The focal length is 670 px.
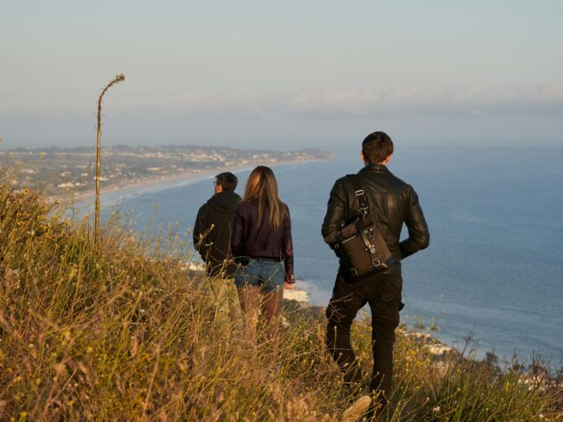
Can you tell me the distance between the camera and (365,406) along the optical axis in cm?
498

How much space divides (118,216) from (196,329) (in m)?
3.59

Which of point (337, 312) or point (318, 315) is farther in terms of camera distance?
point (318, 315)

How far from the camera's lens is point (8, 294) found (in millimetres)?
4076

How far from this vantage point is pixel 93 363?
3.45 m

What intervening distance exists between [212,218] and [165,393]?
362cm

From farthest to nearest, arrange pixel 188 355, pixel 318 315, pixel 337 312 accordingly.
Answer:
pixel 318 315 → pixel 337 312 → pixel 188 355

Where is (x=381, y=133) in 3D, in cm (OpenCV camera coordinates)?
(83, -64, 560)

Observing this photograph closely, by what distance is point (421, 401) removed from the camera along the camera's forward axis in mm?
6027

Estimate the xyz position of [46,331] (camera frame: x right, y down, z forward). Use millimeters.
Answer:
(-1115, 575, 3225)

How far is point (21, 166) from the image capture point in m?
7.44

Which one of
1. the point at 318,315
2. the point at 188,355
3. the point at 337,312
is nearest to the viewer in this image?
the point at 188,355

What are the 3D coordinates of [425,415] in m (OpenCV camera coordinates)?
(1.20, 1.71, 5.62)

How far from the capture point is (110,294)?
15.1 feet

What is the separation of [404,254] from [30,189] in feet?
12.8

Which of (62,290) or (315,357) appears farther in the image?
(315,357)

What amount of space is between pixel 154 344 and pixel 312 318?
129 inches

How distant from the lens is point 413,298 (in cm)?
4937

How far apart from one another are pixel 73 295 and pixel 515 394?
12.4 feet

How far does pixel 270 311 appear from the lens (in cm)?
652

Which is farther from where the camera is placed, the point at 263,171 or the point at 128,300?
the point at 263,171

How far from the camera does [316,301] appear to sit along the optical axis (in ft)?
136

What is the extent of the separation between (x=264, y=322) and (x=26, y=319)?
7.79ft
